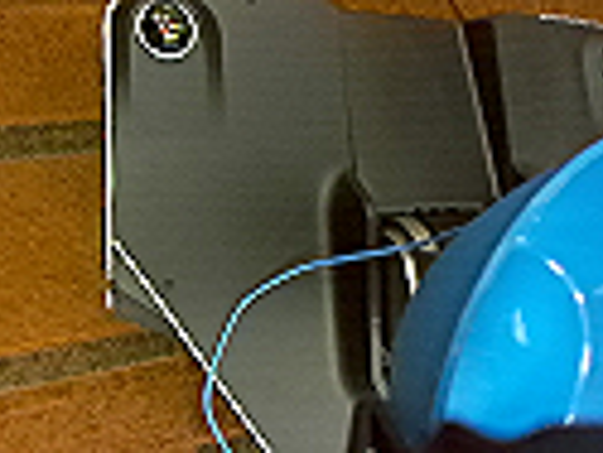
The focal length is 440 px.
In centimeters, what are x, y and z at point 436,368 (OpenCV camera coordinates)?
(3.4, 3.6, 11.0)

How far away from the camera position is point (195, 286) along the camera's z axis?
15.22 inches

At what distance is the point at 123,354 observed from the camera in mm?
682

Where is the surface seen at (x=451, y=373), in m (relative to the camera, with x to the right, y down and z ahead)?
(0.036, 0.036, 0.105)

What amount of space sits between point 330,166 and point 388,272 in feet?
0.396

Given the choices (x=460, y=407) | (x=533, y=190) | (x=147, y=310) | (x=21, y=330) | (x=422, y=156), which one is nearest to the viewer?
(x=533, y=190)

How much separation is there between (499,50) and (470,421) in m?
0.481

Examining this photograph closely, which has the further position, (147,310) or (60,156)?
(60,156)

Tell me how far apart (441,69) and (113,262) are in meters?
0.421

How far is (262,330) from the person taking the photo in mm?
391

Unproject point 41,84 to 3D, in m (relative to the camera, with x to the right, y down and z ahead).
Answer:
(-0.389, -0.213, 0.661)

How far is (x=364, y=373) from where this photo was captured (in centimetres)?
39.7

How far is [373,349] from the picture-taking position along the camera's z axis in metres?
0.391

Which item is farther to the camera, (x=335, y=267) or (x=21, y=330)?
(x=21, y=330)

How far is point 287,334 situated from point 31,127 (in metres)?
0.528

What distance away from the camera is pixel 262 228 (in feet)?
1.336

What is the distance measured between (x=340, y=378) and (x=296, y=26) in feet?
1.142

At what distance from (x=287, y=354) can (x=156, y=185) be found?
191 millimetres

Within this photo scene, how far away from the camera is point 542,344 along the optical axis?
167 mm

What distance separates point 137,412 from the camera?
0.689 m

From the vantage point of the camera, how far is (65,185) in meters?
0.664

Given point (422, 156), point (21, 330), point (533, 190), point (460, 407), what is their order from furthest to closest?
point (21, 330), point (422, 156), point (460, 407), point (533, 190)

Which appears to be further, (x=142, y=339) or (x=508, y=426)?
(x=142, y=339)
